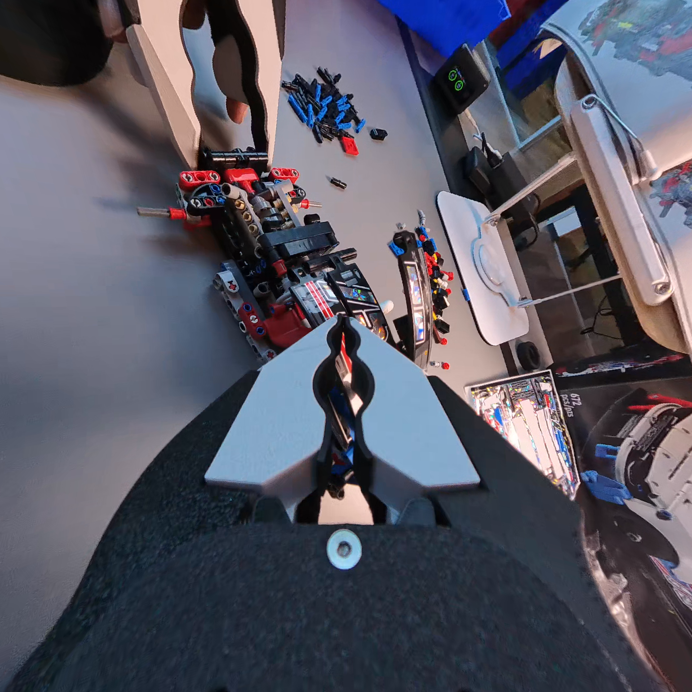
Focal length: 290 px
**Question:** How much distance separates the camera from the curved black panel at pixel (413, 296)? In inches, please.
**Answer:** Estimated at 6.4 in.

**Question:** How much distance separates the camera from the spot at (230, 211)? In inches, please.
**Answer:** Estimated at 7.0 in.

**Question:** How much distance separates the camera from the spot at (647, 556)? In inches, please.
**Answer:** Estimated at 14.1 in.

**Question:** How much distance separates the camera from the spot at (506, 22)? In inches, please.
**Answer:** Estimated at 140.2 in.

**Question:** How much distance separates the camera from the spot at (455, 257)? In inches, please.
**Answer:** Estimated at 15.3 in.

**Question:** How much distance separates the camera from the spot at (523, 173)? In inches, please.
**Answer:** Estimated at 123.2 in.

